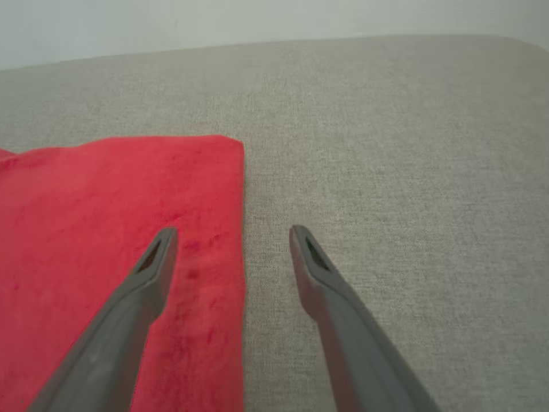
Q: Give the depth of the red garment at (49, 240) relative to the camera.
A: approx. 12.3 centimeters
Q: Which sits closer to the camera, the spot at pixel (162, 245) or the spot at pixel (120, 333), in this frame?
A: the spot at pixel (120, 333)
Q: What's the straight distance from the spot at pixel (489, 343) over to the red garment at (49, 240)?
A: approx. 21.5 centimeters
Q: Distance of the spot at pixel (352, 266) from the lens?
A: approx. 15.1 centimeters
